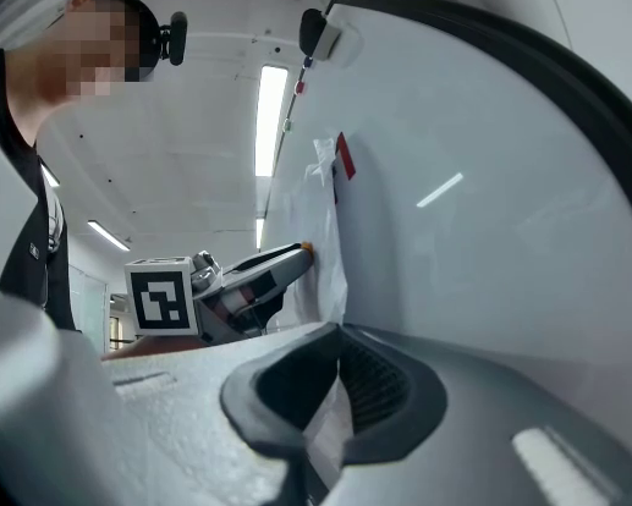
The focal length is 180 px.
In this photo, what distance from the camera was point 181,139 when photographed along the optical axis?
205.2 cm

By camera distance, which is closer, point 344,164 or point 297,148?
point 344,164

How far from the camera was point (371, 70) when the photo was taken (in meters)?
0.10

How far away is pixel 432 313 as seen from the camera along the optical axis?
3.01 inches

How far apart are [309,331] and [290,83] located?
5.990 ft

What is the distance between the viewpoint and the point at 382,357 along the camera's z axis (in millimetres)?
76

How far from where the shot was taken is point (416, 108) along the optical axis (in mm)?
72

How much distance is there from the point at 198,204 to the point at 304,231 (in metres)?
4.29

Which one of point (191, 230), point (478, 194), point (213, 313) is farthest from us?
point (191, 230)

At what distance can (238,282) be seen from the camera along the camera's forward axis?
17.4cm

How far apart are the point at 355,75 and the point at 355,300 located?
0.20m

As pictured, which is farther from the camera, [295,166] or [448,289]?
[295,166]

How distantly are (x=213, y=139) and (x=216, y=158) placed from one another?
390 millimetres

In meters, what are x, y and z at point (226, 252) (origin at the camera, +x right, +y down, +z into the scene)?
(-2.214, 0.013, 4.442)

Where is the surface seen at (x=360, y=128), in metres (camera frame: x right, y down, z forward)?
(0.033, -0.097, 0.123)

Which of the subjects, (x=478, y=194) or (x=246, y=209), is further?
(x=246, y=209)

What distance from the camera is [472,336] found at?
5.9cm

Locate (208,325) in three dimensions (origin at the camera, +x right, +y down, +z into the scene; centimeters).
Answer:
(-10.3, 7.0, 16.3)

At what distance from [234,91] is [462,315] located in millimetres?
2407

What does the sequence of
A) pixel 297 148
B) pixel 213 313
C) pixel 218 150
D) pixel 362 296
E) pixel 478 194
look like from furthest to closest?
pixel 218 150, pixel 297 148, pixel 213 313, pixel 362 296, pixel 478 194

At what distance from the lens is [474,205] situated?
5.4 cm

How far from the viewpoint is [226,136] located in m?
2.29

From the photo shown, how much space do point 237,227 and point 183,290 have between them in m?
4.50
